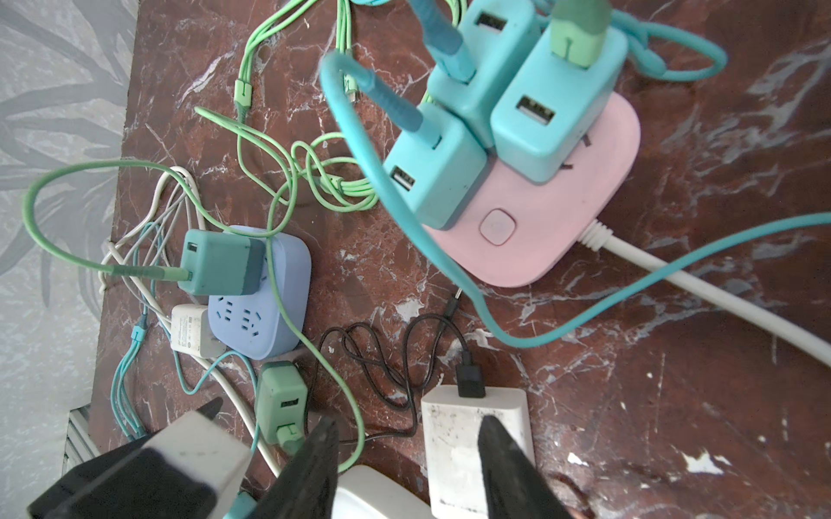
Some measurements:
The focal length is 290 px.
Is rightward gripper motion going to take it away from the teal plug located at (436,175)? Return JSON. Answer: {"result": false}
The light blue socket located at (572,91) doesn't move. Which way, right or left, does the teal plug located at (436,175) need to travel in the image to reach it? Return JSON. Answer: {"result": "right"}
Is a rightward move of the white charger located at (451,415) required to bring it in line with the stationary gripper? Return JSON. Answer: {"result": false}
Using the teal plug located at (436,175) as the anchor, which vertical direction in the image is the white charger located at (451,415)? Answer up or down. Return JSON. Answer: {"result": "down"}
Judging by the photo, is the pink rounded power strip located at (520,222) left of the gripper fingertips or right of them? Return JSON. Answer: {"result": "right"}
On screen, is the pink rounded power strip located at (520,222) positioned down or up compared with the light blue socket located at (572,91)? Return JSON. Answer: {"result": "down"}
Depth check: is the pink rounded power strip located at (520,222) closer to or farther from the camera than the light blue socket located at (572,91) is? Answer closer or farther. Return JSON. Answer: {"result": "farther"}
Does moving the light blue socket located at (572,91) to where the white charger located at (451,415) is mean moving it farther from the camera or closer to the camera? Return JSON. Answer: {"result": "farther"}
